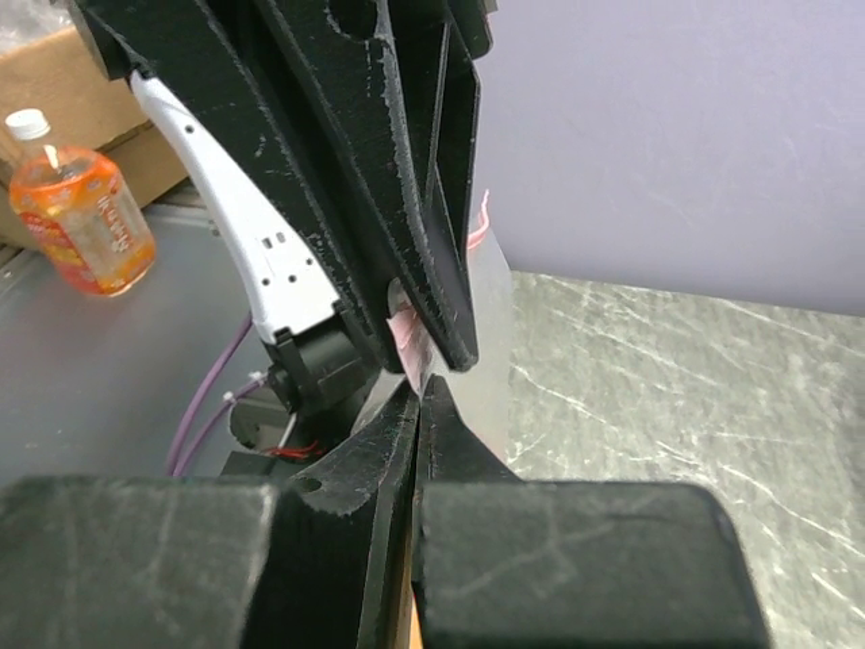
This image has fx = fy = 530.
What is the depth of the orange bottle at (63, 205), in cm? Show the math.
Real size ≈ 10.9 cm
Edges: (30, 230), (116, 167)
Size in pixels = sqrt((116 - 30)^2 + (230 - 167)^2) = 107 px
Distance = focal length * real size / size in pixels = 530 * 10.9 / 107 = 54.0 cm
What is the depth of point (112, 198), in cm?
58.1
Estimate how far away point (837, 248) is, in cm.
59.3
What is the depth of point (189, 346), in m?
0.58
